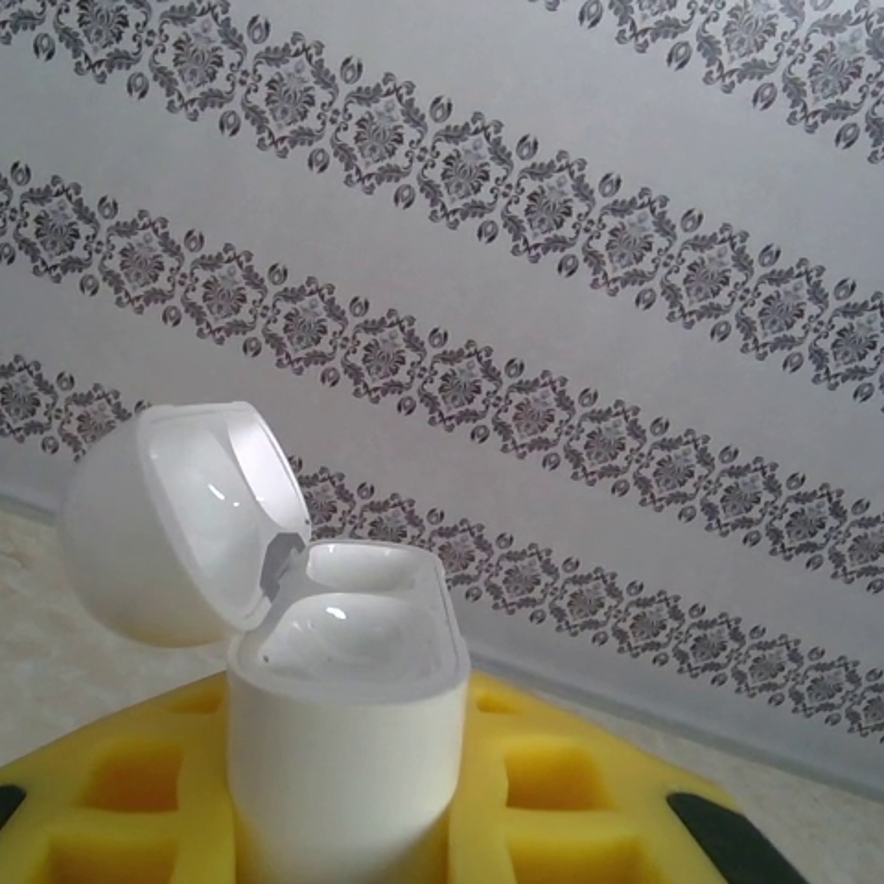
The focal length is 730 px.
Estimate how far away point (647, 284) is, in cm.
48.9
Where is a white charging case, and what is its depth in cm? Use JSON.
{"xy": [350, 739], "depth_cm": 5.7}
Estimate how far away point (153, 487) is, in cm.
6.7
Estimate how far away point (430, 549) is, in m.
0.59
